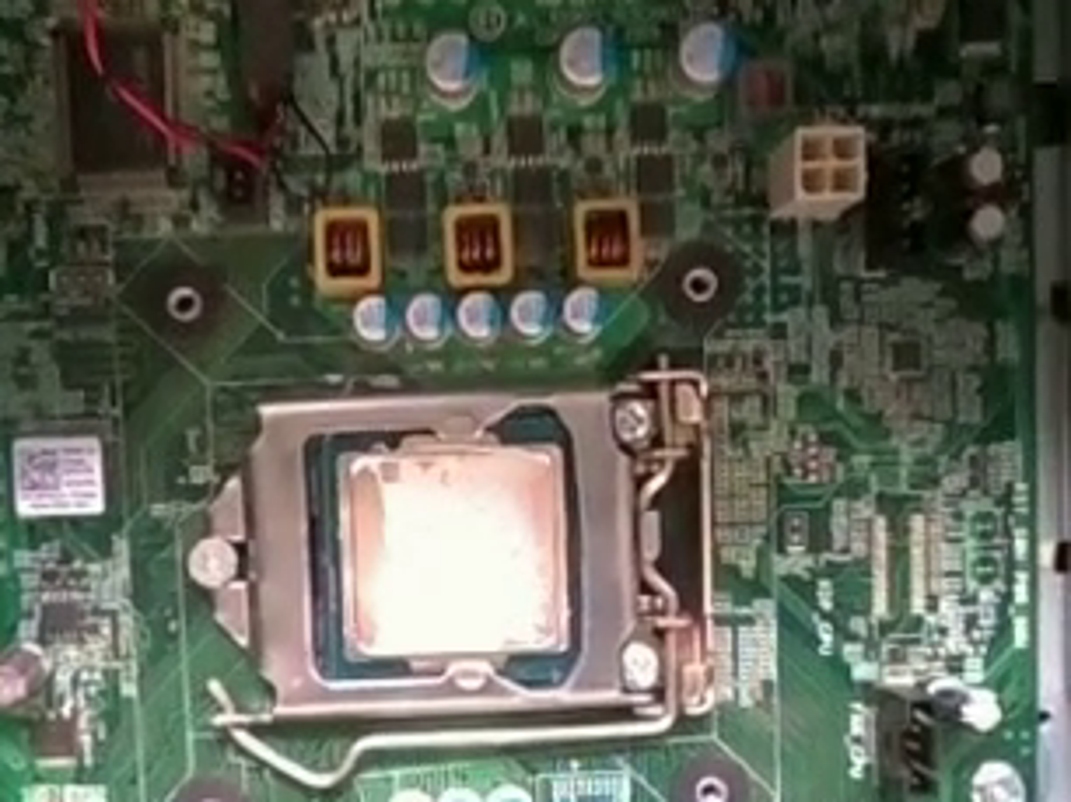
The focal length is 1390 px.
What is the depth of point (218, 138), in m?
0.197
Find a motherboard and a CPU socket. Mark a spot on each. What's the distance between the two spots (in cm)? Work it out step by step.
Motherboard: pixel (194, 341), depth ≈ 20.1 cm
CPU socket: pixel (460, 562), depth ≈ 20.0 cm
Difference across the image ≈ 5.0 cm
Depth difference = 20.1 - 20.0 = 0.1 cm
Straight-line distance = sqrt(difference across the image^2 + depth difference^2) = sqrt(5.0^2 + 0.1^2) = 5.0 cm
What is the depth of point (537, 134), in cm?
19.9
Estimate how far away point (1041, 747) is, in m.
0.218
